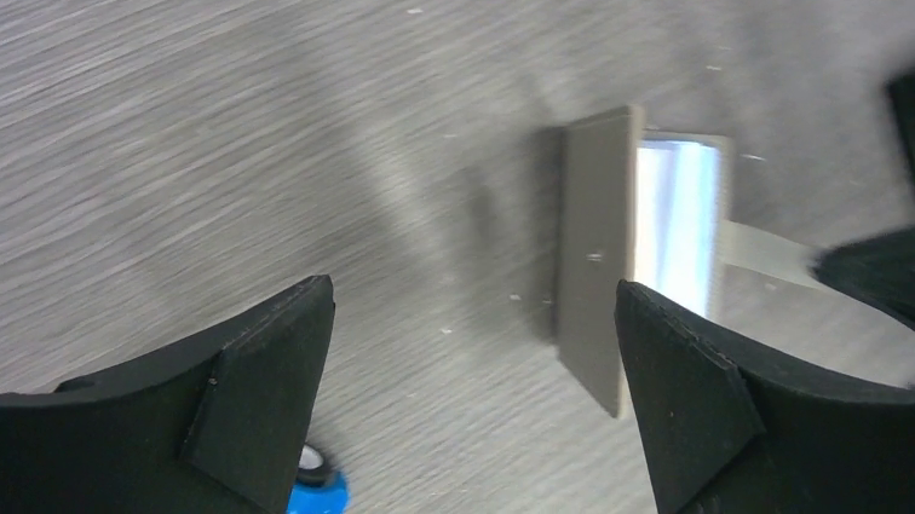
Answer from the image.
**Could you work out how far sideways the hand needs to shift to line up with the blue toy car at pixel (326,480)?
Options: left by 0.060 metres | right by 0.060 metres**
left by 0.060 metres

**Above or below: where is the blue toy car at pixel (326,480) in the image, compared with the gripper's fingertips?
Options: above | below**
below

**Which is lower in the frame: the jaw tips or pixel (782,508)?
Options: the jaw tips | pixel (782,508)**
pixel (782,508)

